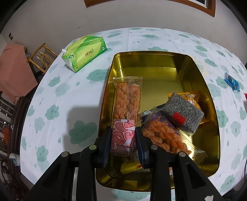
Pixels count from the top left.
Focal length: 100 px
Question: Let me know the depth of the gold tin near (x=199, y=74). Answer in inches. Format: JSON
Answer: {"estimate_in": 5.2}

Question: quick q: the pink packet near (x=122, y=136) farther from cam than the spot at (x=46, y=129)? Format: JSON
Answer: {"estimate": false}

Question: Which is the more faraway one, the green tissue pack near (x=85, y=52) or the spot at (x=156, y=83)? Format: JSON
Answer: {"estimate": "green tissue pack near (x=85, y=52)"}

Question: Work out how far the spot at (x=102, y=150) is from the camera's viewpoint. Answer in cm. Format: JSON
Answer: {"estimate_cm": 7.4}

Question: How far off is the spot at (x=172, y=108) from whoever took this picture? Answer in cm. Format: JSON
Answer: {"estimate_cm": 11.7}

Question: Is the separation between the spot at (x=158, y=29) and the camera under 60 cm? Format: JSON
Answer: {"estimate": true}

